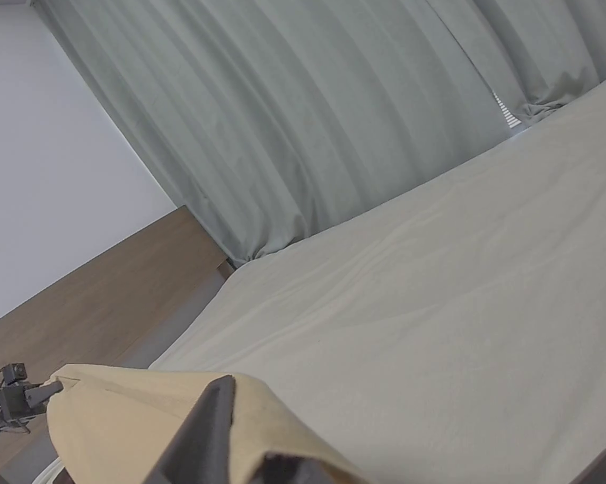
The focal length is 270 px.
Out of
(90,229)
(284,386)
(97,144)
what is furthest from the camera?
(97,144)

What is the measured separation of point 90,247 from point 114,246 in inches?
4.47

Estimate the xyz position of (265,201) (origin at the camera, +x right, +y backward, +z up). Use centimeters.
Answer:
(-17.4, -130.6, 19.4)

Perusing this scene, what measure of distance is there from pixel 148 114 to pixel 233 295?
1.050m

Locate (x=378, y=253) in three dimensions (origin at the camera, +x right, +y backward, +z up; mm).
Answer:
(206, -762, -31)

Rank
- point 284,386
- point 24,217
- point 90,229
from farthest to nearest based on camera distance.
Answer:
1. point 90,229
2. point 24,217
3. point 284,386

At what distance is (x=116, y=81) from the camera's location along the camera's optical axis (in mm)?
1147

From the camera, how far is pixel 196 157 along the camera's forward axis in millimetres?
1282

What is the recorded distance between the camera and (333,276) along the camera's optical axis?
0.798 metres

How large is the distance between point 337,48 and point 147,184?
117.1 centimetres

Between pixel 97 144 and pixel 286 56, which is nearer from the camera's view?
pixel 286 56

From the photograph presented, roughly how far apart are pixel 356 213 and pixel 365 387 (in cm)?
89.4

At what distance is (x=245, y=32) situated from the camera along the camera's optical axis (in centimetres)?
92.5

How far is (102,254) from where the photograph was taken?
3.167 feet

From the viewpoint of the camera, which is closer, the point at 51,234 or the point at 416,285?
the point at 416,285

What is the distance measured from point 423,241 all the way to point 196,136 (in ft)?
3.655

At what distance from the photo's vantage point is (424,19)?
2.503 feet

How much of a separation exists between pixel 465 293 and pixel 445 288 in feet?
0.145

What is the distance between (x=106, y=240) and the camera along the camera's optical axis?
1.056 meters

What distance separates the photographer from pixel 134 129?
4.064ft

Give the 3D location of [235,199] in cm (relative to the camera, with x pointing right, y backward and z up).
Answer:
(-34.0, -135.9, 21.8)

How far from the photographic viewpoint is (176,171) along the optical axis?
1.348 meters

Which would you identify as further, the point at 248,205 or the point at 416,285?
the point at 248,205
